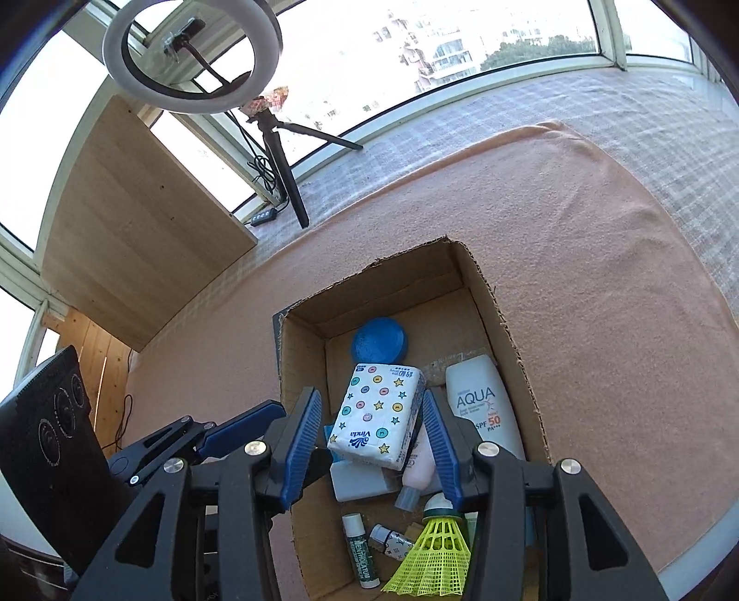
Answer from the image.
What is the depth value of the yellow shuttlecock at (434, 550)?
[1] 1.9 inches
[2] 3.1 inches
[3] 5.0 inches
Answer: [3] 5.0 inches
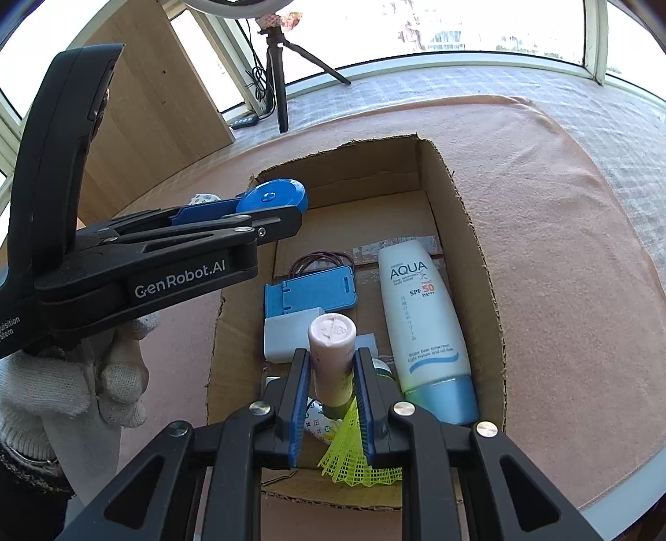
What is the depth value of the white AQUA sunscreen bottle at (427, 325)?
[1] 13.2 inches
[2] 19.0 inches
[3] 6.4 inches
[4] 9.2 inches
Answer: [3] 6.4 inches
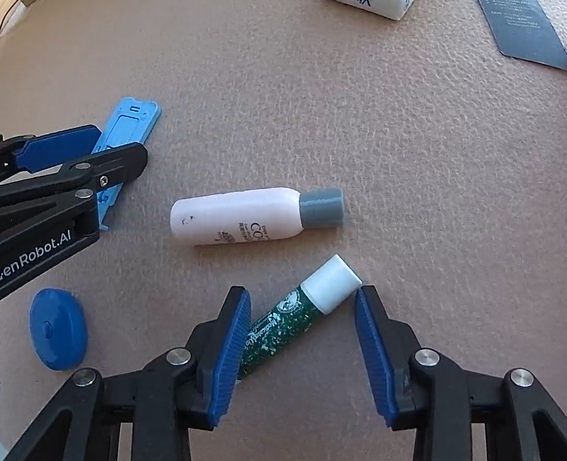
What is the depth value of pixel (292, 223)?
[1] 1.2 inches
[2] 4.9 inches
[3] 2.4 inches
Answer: [2] 4.9 inches
